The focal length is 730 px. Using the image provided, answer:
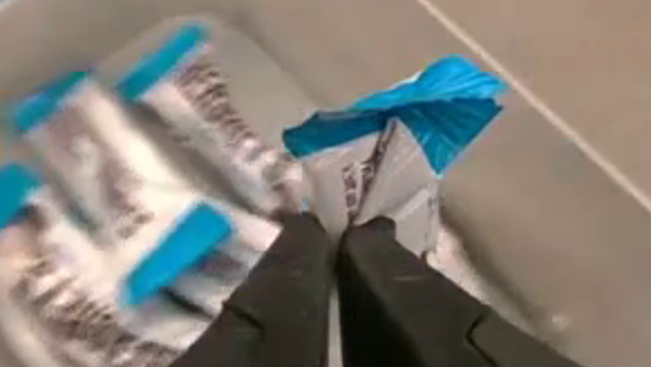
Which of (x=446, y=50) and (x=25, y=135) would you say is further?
(x=25, y=135)

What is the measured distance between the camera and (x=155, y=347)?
0.192m

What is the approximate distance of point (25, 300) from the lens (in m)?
0.197

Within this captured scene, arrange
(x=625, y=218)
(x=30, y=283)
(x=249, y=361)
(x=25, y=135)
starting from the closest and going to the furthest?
(x=249, y=361) < (x=625, y=218) < (x=30, y=283) < (x=25, y=135)

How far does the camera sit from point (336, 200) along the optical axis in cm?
10.9

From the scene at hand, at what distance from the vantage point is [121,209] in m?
0.198

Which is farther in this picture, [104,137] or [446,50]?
[104,137]

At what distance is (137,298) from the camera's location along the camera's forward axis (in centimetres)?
19.1

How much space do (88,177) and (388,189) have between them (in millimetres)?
120

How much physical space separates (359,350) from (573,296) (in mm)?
115

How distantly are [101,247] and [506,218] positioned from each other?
109 millimetres

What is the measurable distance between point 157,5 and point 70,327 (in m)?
0.103

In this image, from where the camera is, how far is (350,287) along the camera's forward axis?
0.296ft

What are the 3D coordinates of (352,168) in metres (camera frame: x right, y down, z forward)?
(0.004, -0.002, 0.113)

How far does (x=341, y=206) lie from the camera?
10.9cm

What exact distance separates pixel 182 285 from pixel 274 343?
0.133 meters

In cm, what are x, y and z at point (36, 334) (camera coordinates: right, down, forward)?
(-7.8, 4.1, 19.6)

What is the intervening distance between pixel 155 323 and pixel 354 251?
0.376 ft

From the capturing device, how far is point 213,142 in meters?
0.218

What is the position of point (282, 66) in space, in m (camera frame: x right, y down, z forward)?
(-0.014, -0.039, 0.241)

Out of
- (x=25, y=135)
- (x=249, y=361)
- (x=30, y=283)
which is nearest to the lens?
(x=249, y=361)

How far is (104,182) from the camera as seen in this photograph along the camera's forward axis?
0.202 metres
